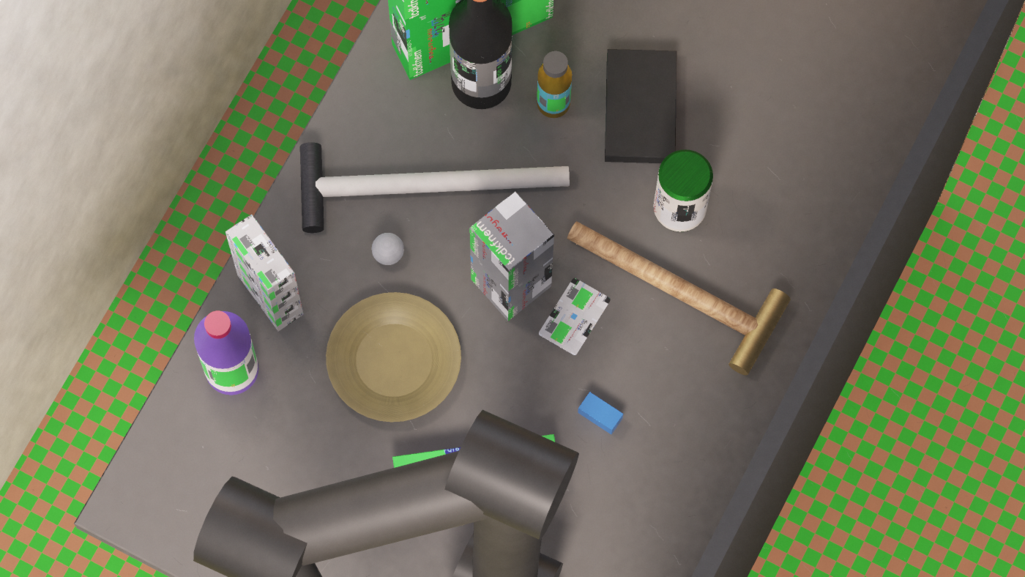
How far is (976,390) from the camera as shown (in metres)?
4.374

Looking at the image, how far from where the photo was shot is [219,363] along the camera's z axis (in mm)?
3376

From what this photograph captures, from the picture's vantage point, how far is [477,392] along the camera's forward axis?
3506 millimetres

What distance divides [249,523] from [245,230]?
21.71 inches

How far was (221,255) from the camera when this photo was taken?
443.5 cm

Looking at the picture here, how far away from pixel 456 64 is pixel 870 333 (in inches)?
42.44

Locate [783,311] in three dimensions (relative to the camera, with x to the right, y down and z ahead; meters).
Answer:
(0.331, 0.028, 3.521)

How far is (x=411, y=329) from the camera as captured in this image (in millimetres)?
3525

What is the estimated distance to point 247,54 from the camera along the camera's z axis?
4.473 meters

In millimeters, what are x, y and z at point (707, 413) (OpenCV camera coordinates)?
(237, 152, 3499)

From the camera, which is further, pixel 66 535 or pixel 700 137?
pixel 66 535

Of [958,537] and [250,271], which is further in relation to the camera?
[958,537]

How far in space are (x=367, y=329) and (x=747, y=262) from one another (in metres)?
0.476

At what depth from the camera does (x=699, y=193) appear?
11.340ft

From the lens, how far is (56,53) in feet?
11.918

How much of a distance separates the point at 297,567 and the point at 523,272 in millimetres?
601

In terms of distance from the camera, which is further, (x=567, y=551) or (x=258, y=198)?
(x=258, y=198)
